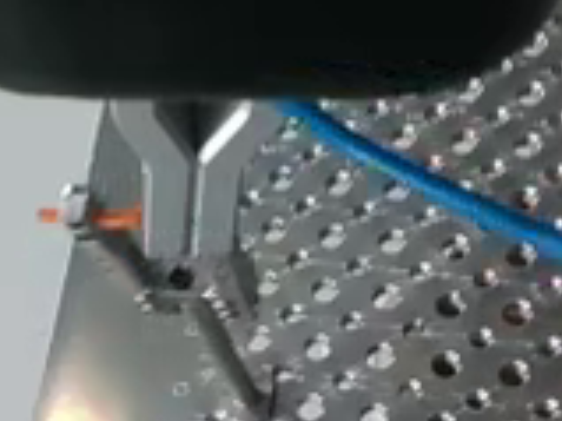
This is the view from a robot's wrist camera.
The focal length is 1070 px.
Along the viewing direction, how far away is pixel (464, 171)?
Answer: 0.38 m
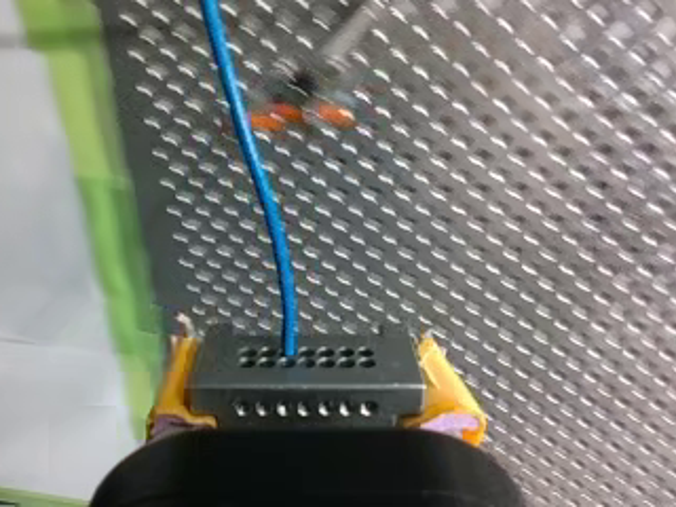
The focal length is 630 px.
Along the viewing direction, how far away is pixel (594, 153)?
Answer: 0.34 m
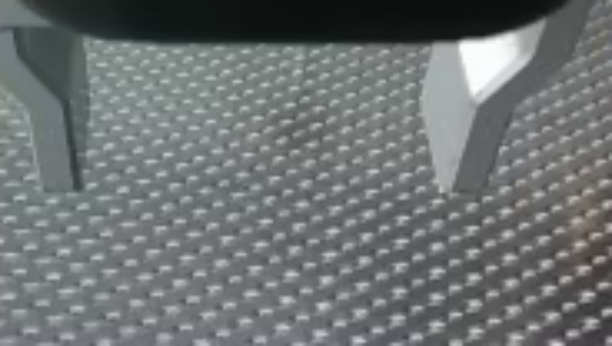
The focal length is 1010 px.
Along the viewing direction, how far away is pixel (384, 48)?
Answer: 0.76 m
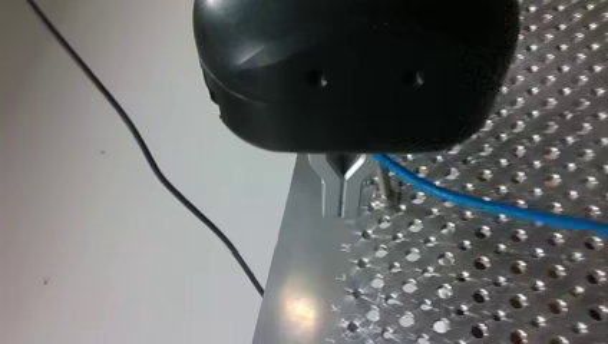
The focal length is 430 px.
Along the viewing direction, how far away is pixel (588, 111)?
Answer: 0.29 m
